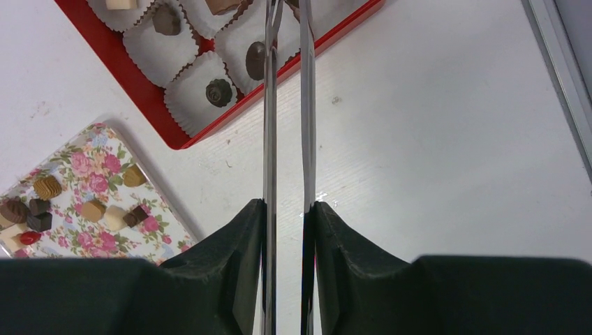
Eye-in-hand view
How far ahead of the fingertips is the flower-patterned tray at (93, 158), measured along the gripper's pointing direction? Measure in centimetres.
17.7 cm

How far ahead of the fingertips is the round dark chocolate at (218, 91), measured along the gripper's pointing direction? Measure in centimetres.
18.2 cm

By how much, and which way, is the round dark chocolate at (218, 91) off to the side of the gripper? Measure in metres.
left by 0.075 m

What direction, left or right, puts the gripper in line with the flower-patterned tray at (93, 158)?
left

